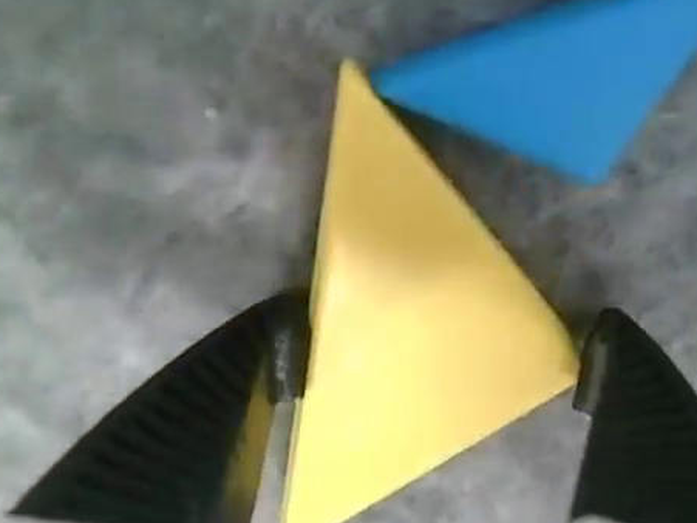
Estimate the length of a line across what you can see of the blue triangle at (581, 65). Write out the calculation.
Physical span ~ 2.3 cm
Edge pixels: (559, 5), (616, 161)
Span in the image = sqrt((616 - 559)**2 + (161 - 5)**2) = 166 px
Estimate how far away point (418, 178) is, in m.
0.097
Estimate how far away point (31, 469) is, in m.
0.138
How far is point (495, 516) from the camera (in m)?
0.147
